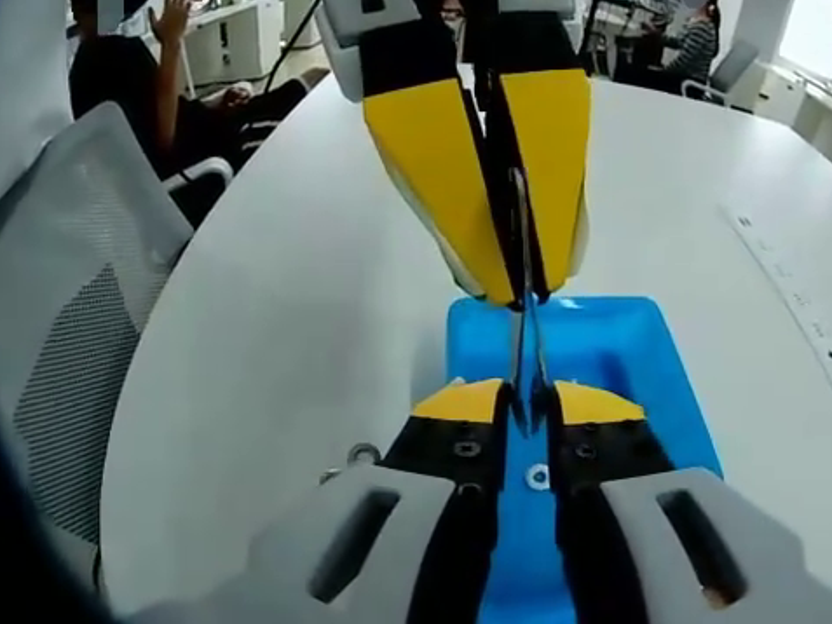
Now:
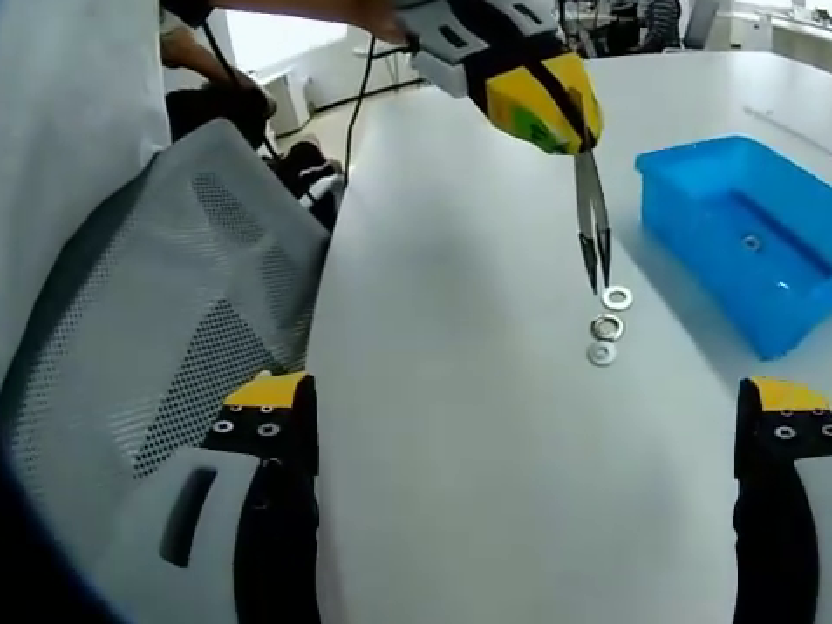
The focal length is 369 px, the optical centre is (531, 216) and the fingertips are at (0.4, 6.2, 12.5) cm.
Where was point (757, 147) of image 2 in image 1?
[657, 316]
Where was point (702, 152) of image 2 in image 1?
[590, 312]
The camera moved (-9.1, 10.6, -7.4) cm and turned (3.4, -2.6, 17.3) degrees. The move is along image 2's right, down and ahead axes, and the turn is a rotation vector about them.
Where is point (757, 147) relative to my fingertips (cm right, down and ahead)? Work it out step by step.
In image 1: (657, 316)
Lens distortion: too large to triangulate
Depth ≈ 26.5 cm
Right of the camera ≈ 19.1 cm
Down from the camera ≈ -5.9 cm
Offset = (right, down, depth) − fingertips = (19.1, -5.9, 26.5) − (0.4, 6.2, 12.5) = (18.7, -12.1, 14.0) cm
If I closed now, would that point be between the fingertips? no
